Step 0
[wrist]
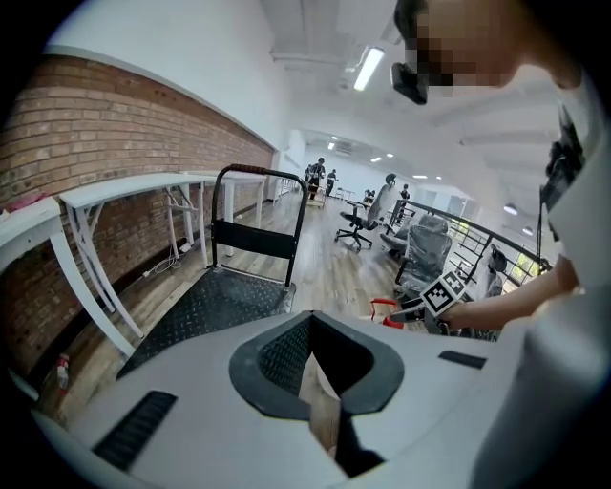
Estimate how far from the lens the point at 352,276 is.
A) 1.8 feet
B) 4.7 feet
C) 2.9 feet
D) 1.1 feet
B
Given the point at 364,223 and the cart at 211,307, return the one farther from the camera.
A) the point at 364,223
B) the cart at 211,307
A
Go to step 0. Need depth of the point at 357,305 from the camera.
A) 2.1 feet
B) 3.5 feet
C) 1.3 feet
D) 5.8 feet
B
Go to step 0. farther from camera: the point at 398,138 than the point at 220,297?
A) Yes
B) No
A
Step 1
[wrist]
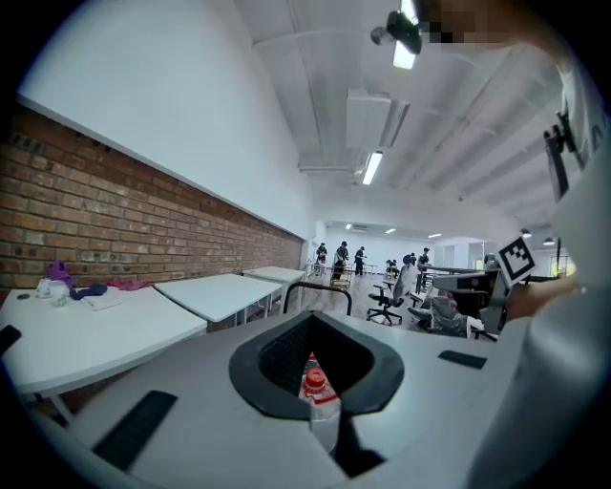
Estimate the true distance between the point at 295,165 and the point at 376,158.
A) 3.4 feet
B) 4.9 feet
B
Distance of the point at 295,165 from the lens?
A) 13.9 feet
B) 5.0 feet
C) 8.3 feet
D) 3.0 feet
C
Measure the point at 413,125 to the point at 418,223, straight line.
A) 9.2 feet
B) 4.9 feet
A
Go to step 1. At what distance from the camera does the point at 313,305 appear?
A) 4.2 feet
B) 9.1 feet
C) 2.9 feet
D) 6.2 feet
B
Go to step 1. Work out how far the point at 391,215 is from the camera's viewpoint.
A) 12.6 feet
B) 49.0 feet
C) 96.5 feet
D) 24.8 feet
A
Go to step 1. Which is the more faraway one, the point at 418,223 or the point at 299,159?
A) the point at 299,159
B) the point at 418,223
B
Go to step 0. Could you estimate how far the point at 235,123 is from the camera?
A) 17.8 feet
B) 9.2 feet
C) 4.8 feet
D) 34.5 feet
C
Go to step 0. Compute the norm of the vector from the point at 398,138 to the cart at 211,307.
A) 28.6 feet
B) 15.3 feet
B
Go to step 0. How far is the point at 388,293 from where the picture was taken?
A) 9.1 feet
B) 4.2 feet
B
